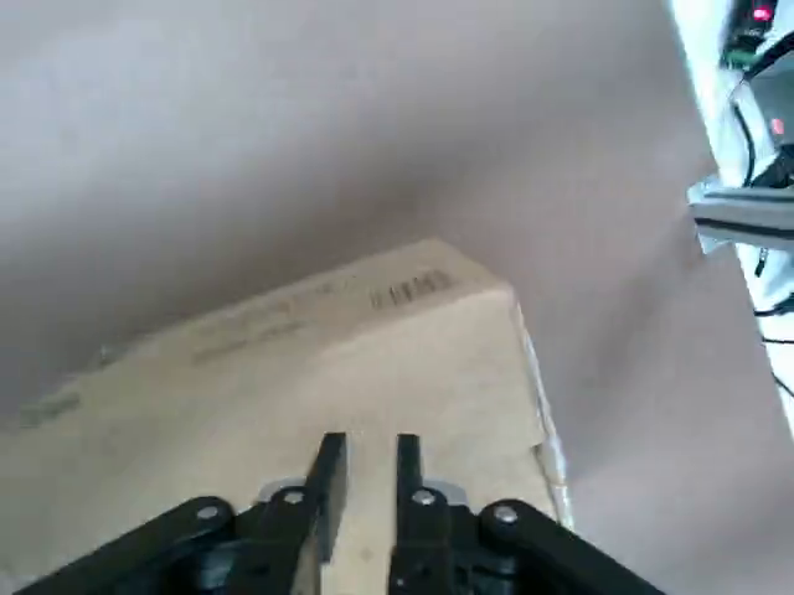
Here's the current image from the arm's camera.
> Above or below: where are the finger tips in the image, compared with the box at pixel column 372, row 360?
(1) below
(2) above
1
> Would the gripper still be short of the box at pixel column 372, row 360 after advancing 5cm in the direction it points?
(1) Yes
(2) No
1
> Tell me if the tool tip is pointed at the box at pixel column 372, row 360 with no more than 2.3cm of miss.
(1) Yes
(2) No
1
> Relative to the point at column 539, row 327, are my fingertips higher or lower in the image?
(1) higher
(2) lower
2
